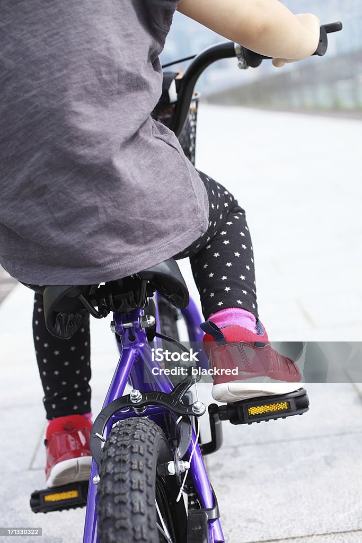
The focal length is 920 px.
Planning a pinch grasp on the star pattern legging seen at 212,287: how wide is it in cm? 21.1
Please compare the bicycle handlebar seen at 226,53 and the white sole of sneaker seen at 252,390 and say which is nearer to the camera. white sole of sneaker
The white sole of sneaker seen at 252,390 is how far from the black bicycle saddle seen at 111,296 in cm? 19.1
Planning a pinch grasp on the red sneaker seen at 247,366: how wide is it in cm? 8.8
